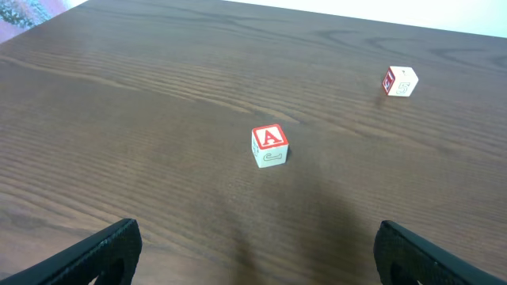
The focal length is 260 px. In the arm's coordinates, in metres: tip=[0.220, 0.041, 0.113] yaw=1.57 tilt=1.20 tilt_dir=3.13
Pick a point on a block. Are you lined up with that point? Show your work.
Block: at (270, 143)
Going straight down, the gripper lands: below the picture
Error right in the picture: about 0.017 m
Error up in the picture: about 0.131 m
Picture right, in the arm's axes = (cos(yaw), sin(yaw)) = (cos(1.57), sin(1.57)) = (0.001, 1.000)
Picture up, in the arm's axes = (-sin(yaw), cos(yaw)) = (-1.000, 0.001)
Move = error right * picture right + error up * picture up = 0.017 * (0.001, 1.000) + 0.131 * (-1.000, 0.001) = (-0.131, 0.017) m
Goal = tip + move = (0.220, 0.041) + (-0.131, 0.017) = (0.089, 0.058) m
Distance to move = sqrt((-0.131)^2 + 0.017^2) = 0.132 m
Lined up (within 0.02 m)? 0.132 >= 0.02, so no
